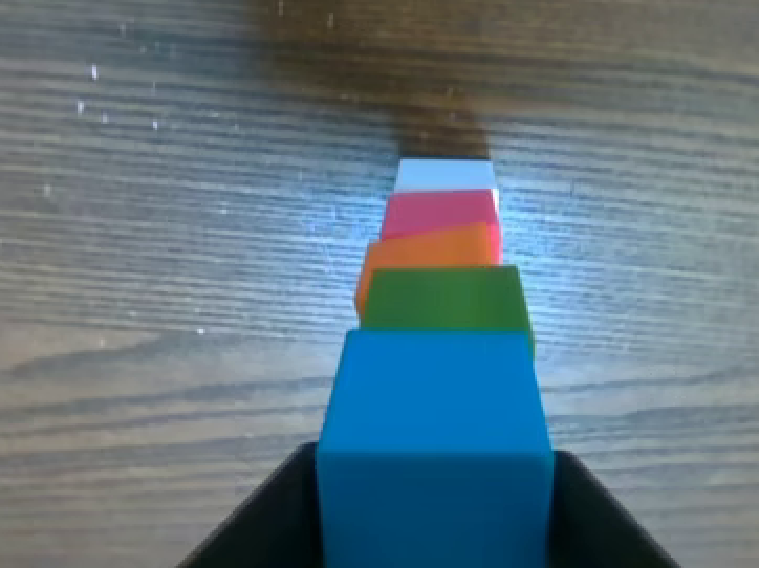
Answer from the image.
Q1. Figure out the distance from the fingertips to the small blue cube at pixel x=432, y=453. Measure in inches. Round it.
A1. 1 inch

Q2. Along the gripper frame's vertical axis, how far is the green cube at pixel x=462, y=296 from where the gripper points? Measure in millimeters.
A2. up: 22 millimeters

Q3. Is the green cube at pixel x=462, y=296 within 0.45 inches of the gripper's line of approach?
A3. no

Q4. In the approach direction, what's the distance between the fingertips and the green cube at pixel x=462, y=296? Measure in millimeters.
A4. 16 millimeters

